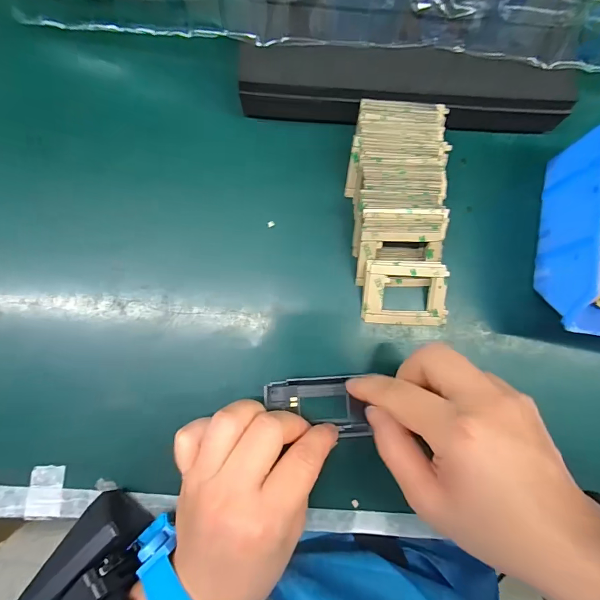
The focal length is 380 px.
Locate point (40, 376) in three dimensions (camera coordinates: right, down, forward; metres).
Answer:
(-0.171, 0.050, 0.250)

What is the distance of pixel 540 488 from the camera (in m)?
0.17

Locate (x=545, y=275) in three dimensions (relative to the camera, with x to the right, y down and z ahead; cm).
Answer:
(16.0, -1.6, 24.8)

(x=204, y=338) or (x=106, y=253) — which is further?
(x=106, y=253)

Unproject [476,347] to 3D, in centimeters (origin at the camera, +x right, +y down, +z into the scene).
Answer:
(11.9, 3.2, 25.5)

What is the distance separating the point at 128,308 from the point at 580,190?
292mm

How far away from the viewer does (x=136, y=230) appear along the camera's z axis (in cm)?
30.3

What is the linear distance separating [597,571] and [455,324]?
14.0 cm

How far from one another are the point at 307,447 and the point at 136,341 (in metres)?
0.13

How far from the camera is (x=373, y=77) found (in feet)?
0.83

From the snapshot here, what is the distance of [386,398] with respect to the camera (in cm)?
20.1

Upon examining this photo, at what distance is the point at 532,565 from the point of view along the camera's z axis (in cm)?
17.0

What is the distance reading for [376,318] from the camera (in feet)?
0.84

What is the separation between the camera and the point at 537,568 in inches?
6.69

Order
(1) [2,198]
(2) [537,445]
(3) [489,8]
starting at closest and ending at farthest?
(2) [537,445] → (3) [489,8] → (1) [2,198]

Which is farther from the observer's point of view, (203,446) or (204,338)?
(204,338)

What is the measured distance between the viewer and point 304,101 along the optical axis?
24.9cm

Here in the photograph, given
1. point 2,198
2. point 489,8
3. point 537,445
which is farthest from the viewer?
point 2,198

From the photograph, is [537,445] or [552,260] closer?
[537,445]

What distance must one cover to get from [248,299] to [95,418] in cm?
13.7

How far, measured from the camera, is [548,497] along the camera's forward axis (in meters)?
0.17

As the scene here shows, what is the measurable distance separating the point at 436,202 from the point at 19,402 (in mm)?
300

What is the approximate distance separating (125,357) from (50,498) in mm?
97
